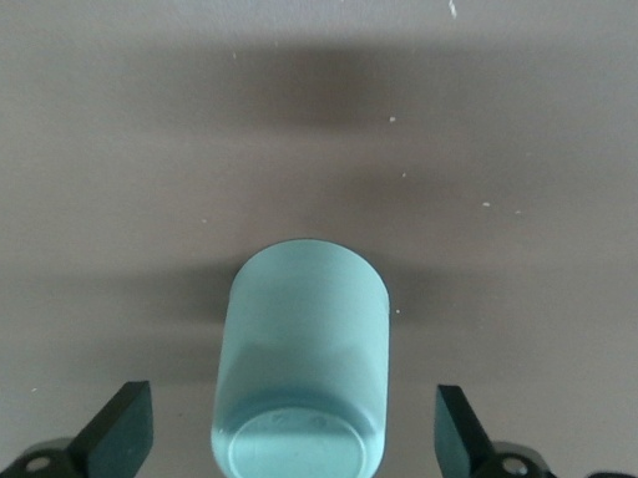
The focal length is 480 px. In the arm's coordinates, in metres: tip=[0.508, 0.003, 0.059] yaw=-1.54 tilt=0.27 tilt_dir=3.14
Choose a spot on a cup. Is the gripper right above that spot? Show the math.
Cup: pixel (303, 382)
Spot straight below the gripper: (299, 396)
Offset right in the image ≈ 0.004 m
Offset up in the image ≈ 0.019 m
Image right, in the arm's axes = (cos(yaw), sin(yaw)) = (cos(-1.54), sin(-1.54)) = (0.031, -1.000)
Image up, in the arm's axes = (-sin(yaw), cos(yaw)) = (1.000, 0.031)
Move = offset right × image right + offset up × image up = 0.004 × (0.031, -1.000) + 0.019 × (1.000, 0.031) = (0.019, -0.003) m
New position = tip + move = (0.508, 0.003) + (0.019, -0.003) = (0.527, 0.000) m
Length of the move = √(0.019² + (-0.003)²) = 0.019 m
Lined up (within 0.02 m)? 0.019 < 0.02, so yes
